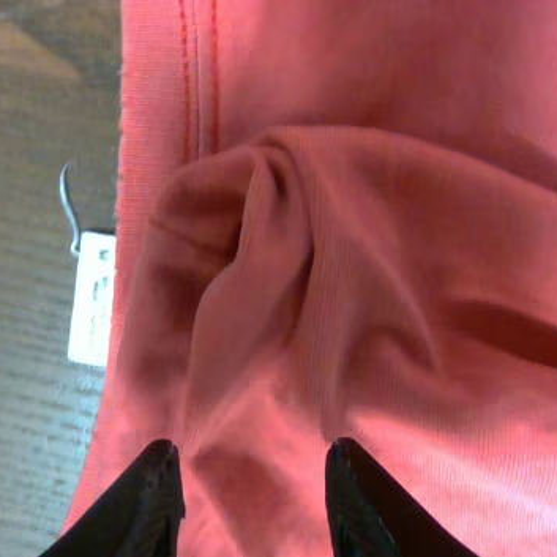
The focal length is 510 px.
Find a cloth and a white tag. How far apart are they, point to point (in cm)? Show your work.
Cloth: pixel (436, 228), depth ≈ 11.1 cm
White tag: pixel (97, 259), depth ≈ 12.1 cm
Difference in the image plane ≈ 7.7 cm
Depth difference = 12.1 - 11.1 = 1.0 cm
Distance = √(difference in the image plane² + depth difference²) = √(7.7² + 1.0²) = 7.8 cm
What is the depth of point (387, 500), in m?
0.07
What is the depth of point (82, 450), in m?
0.13
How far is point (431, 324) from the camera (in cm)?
11.2
